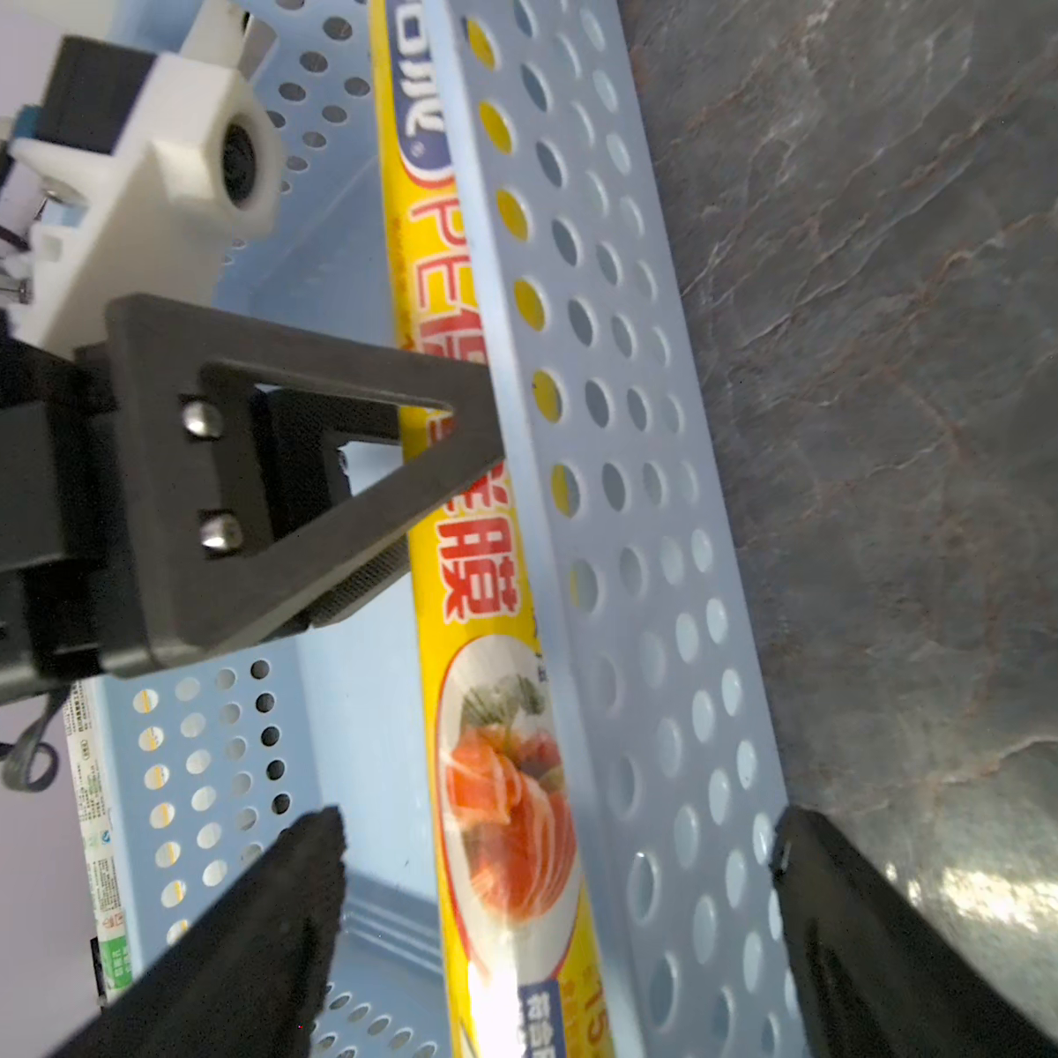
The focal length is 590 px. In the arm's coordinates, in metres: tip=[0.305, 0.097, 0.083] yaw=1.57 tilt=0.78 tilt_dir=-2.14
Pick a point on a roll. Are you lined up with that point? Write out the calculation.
Roll: at (499, 733)
Where the gripper would land, going straight down: (736, 714)
Error right in the picture ≈ -0.019 m
Error up in the picture ≈ 0.011 m, ignoring height (the point only appears below the landing spot because of the viewpoint)
Picture right, in the arm's axes = (cos(yaw), sin(yaw)) = (cos(1.57), sin(1.57)) = (0.001, 1.000)
Picture up, in the arm's axes = (-sin(yaw), cos(yaw)) = (-1.000, 0.001)
Move = error right · picture right + error up · picture up = -0.019 · (0.001, 1.000) + 0.011 · (-1.000, 0.001) = (-0.011, -0.019) m
Goal = tip + move = (0.305, 0.097) + (-0.011, -0.019) = (0.294, 0.078) m
Distance to move = √((-0.011)² + (-0.019)²) = 0.022 m
Lined up (within 0.02 m)? 0.022 ≥ 0.02, so no
